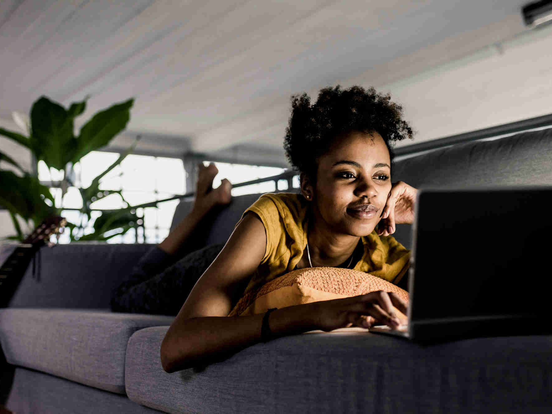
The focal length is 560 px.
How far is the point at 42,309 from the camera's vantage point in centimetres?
196

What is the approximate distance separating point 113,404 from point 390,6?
4276mm

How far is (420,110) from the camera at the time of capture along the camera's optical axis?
7287 mm

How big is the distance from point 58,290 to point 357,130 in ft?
4.92

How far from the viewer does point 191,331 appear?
900 millimetres

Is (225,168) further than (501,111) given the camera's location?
Yes

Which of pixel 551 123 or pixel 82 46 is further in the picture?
pixel 82 46

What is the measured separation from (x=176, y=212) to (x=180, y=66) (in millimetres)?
4091

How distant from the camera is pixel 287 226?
3.59ft

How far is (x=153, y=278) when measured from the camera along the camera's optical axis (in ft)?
5.93

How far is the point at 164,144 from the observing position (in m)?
9.31

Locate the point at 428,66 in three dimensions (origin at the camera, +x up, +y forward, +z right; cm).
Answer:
(153, 607, 166)

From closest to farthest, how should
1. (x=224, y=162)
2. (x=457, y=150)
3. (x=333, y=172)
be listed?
(x=333, y=172) → (x=457, y=150) → (x=224, y=162)

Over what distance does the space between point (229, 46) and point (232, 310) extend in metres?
5.03

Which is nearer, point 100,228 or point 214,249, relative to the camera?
point 214,249

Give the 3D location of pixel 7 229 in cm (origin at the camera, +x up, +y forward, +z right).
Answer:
(-32, 786, -373)

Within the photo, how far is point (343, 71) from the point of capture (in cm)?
645

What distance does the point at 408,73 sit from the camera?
245 inches

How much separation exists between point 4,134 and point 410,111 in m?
5.37

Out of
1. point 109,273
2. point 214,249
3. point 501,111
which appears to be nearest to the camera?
point 214,249

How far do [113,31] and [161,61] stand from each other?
87 centimetres

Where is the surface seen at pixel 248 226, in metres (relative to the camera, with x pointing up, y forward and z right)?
(-0.04, 1.03, -0.05)

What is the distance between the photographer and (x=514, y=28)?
5245 mm
